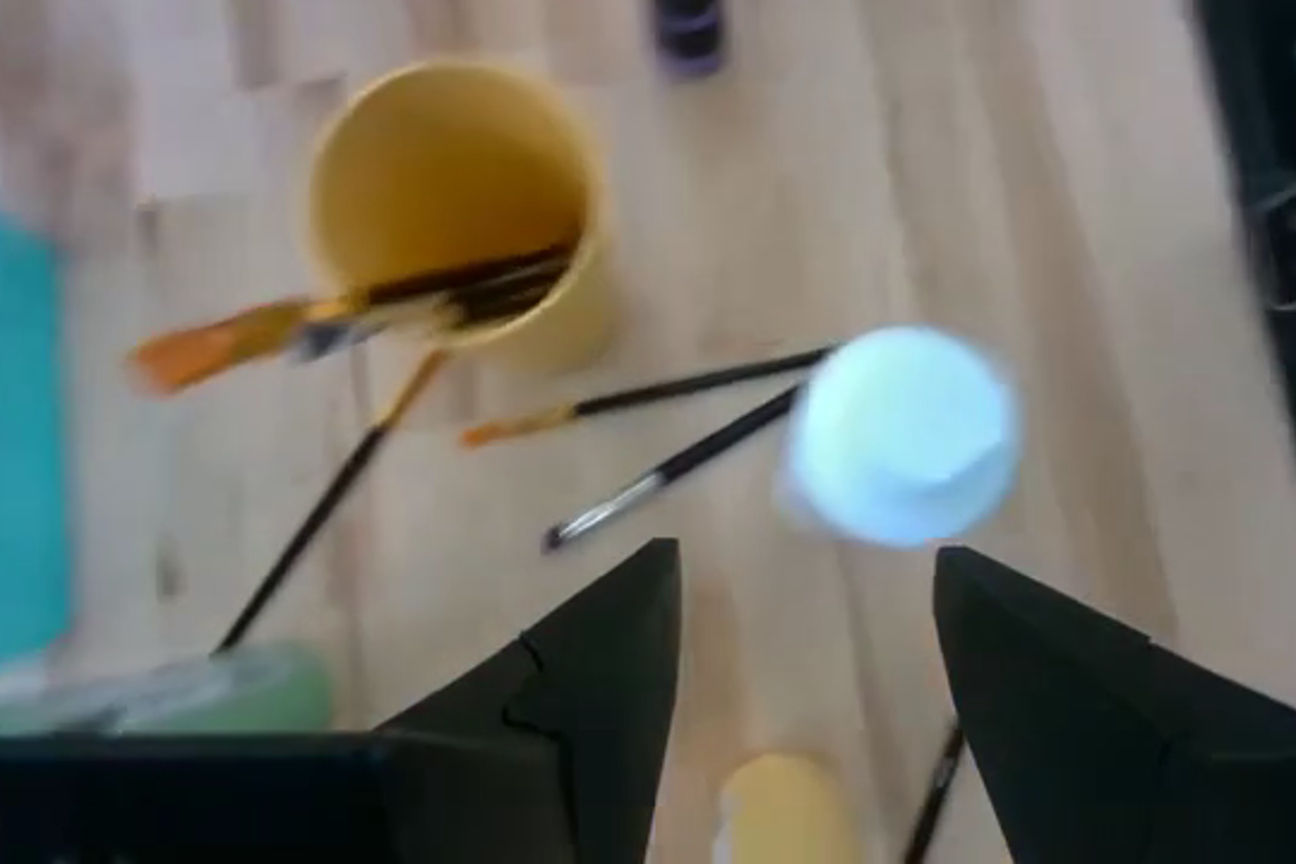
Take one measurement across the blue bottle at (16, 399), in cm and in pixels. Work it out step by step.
Actual size ≈ 16.1 cm
Edge pixels: (16, 226), (16, 656)
Apparent size = 656 - 226 = 430 px
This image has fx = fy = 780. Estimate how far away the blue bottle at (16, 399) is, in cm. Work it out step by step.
Depth = focal length · actual size / apparent size = 780 · 16.1 / 430 = 29.2 cm
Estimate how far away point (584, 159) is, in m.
0.22
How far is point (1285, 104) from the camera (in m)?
0.33
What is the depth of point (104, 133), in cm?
32.1
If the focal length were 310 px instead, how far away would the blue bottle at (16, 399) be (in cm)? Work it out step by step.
Depth = focal length · actual size / apparent size = 310 · 16.1 / 430 = 11.6 cm
